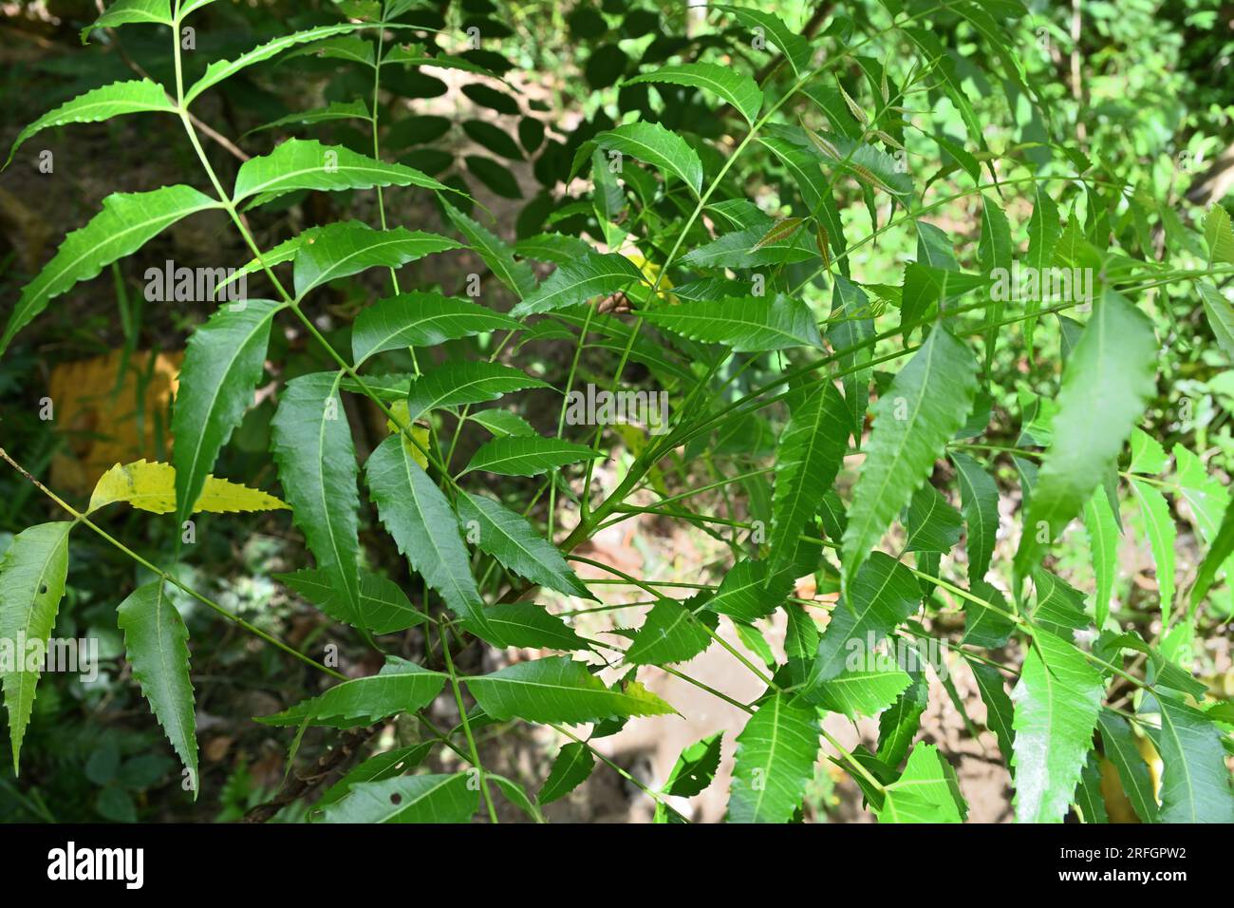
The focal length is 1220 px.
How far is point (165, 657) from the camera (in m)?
0.379
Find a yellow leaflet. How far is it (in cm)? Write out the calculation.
Position in the image: (161, 491)
Edge pixels: (98, 483), (288, 508)
Apparent size = √((288 - 98)² + (508 - 483)²) = 192 px
True size ≈ 6.2 cm
Distance from the camera = focal length × true size / apparent size = 1220 × 6.2 / 192 = 39.4 cm
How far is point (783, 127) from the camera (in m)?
0.436
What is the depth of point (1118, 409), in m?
0.283
